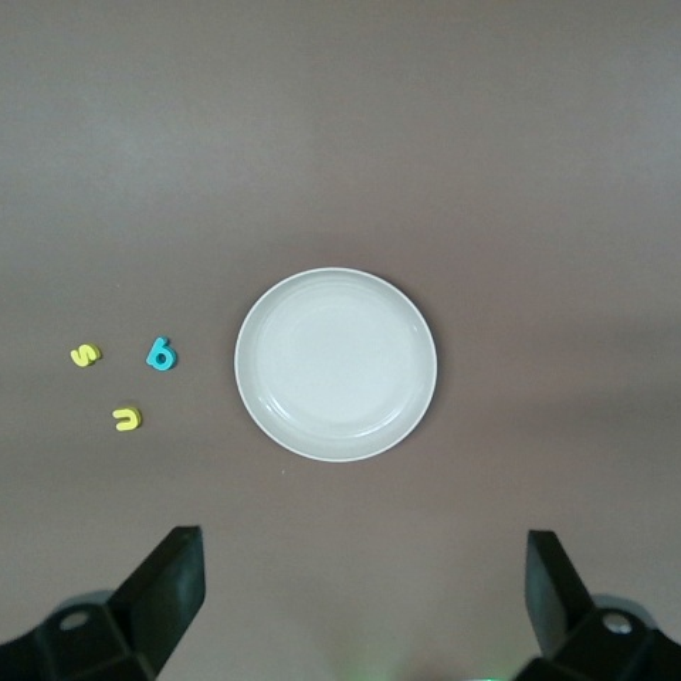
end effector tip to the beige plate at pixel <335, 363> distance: 403 mm.
